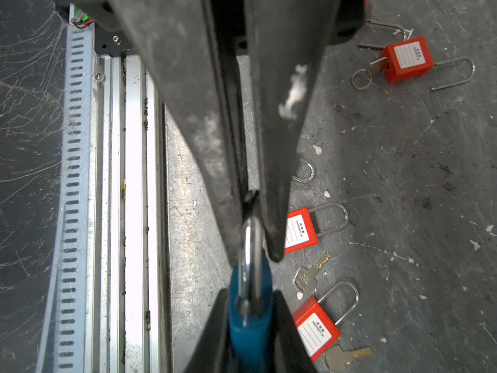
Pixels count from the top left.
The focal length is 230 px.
**Question:** Under the convention that brightness falls off with distance from the lens in a depth image, which object shows up more brightly, the loose silver key at (307,277) or the blue padlock at (248,317)?
**Answer:** The blue padlock

**Question:** If things can only be pushed leftward in the camera's view, which of the loose silver key at (307,277) or the rail at (113,211) should be pushed to widen the gap between them?
**Answer:** The rail

**Question:** If this photo were printed mirror-reversed across a two-page spread, which page would the rail at (113,211) be on, right or left?
**Answer:** Right

**Question:** Stretching a string straight from the camera to each, which of the loose silver key at (307,277) or the blue padlock at (248,317) needs less string?
**Answer:** The blue padlock

